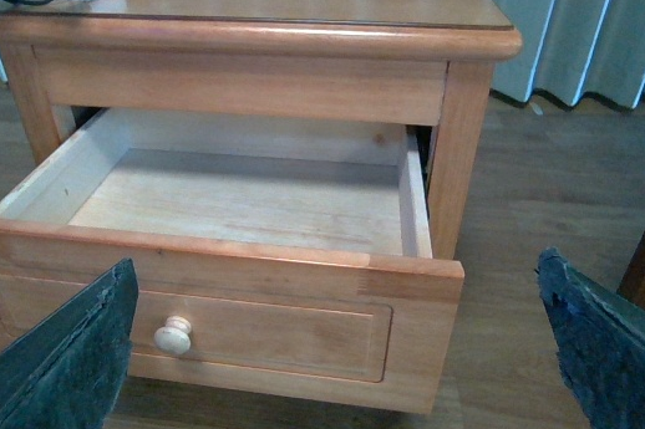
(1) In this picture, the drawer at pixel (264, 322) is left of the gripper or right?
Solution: Left!
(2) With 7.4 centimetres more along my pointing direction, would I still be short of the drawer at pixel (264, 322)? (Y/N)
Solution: Y
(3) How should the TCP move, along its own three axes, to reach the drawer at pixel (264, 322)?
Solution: Left: 2.5 centimetres, down: 19.1 centimetres, forward: 15.6 centimetres
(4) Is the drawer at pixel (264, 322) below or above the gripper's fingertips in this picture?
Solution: Below
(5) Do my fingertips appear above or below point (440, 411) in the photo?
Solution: Above
